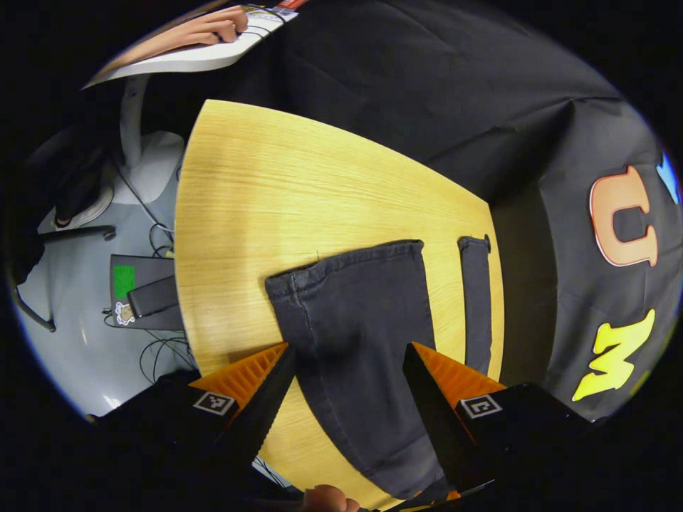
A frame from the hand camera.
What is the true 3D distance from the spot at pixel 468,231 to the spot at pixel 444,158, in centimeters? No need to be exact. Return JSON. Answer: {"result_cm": 39}
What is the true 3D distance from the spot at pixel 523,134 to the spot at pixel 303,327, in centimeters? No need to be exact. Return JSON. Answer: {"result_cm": 78}
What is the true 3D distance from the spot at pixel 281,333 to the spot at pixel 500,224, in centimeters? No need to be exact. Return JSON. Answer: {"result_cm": 70}
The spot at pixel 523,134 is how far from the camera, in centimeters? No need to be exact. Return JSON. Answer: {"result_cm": 42}
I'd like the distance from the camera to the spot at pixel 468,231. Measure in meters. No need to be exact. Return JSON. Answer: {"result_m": 0.41}
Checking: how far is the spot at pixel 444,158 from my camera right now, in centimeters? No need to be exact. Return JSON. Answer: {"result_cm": 63}
